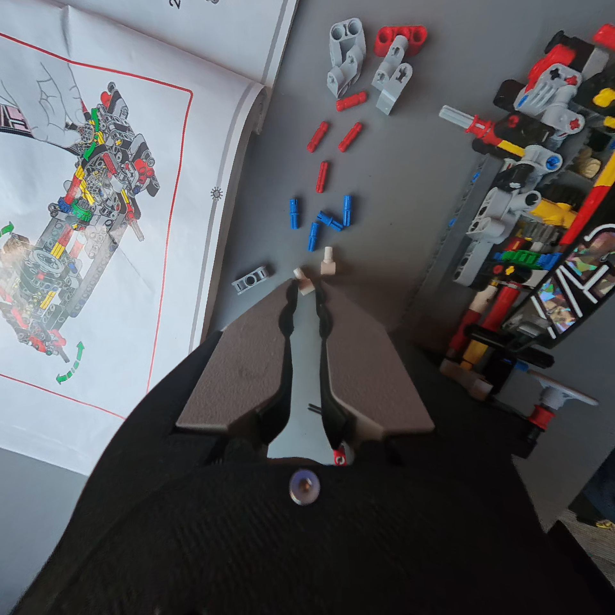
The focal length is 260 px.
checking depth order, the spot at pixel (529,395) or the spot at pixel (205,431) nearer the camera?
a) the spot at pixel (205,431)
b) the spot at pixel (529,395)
a
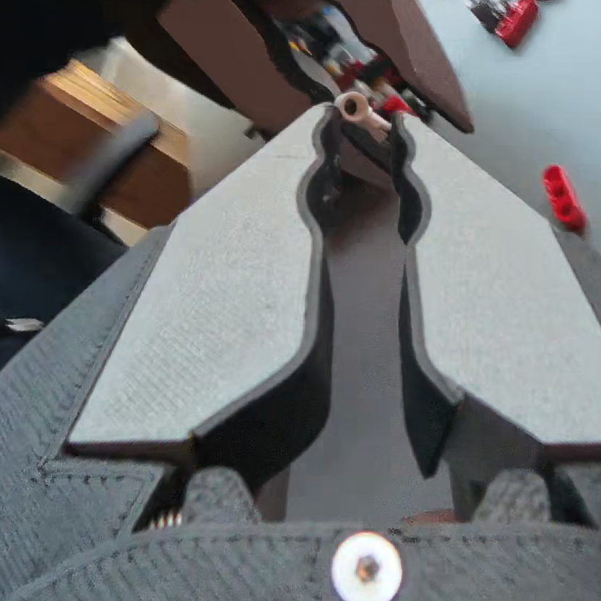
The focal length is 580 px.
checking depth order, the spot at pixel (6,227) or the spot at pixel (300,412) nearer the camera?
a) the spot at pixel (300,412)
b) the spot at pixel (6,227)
a
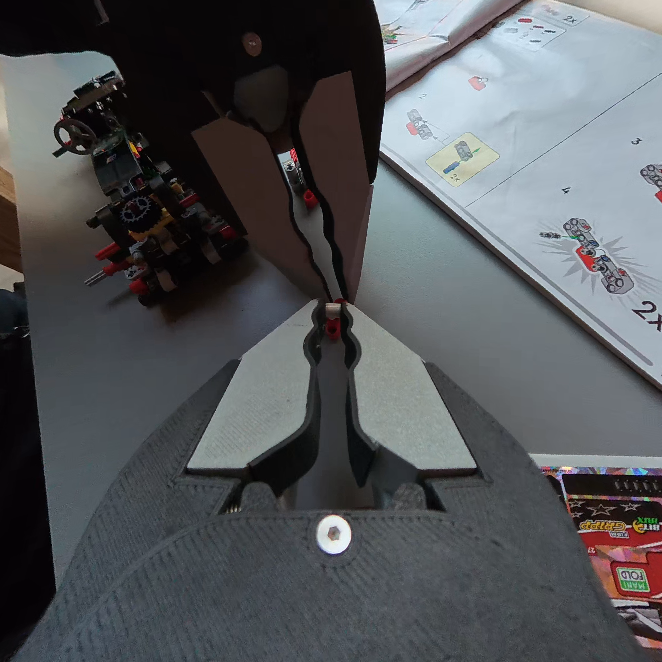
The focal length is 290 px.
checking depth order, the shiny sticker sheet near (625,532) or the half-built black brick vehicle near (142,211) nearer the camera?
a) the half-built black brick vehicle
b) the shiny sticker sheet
b
